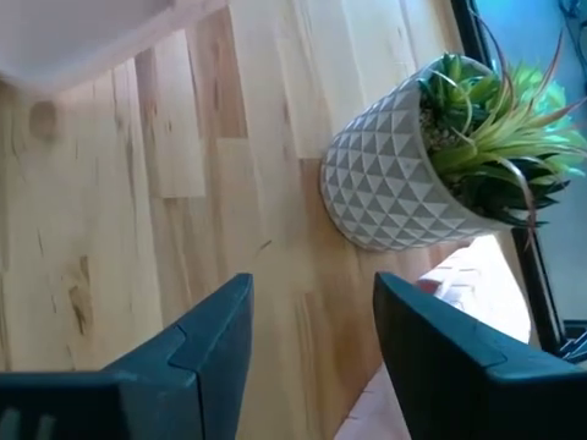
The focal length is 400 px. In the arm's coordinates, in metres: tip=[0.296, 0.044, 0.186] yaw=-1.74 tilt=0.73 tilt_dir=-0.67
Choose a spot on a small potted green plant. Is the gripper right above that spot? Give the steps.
Small potted green plant: at (457, 157)
Where the gripper would land: (185, 312)
Offset right in the picture ≈ 0.147 m
Offset up in the picture ≈ 0.097 m
Picture right, in the arm's axes = (cos(yaw), sin(yaw)) = (cos(-1.74), sin(-1.74)) = (-0.168, -0.986)
Picture up, in the arm's axes = (-sin(yaw), cos(yaw)) = (0.986, -0.168)
Move = offset right × picture right + offset up × picture up = 0.147 × (-0.168, -0.986) + 0.097 × (0.986, -0.168) = (0.071, -0.161) m
New position = tip + move = (0.296, 0.044) + (0.071, -0.161) = (0.367, -0.117) m
Distance to move = √(0.071² + (-0.161)²) = 0.176 m
Lined up (within 0.02 m)? 0.176 ≥ 0.02, so no
